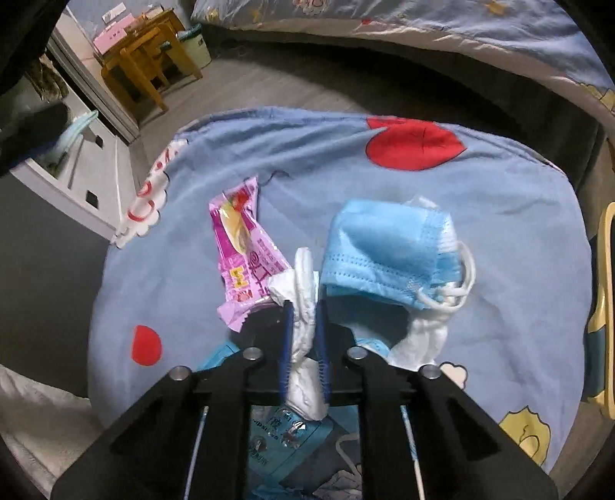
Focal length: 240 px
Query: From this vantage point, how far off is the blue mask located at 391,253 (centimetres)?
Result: 11 centimetres
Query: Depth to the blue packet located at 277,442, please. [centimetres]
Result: 11 centimetres
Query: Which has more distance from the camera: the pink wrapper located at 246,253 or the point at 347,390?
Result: The pink wrapper located at 246,253
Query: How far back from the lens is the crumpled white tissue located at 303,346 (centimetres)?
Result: 11 centimetres
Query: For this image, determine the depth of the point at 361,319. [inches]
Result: 6 inches
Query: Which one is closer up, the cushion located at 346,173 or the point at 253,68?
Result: The cushion located at 346,173
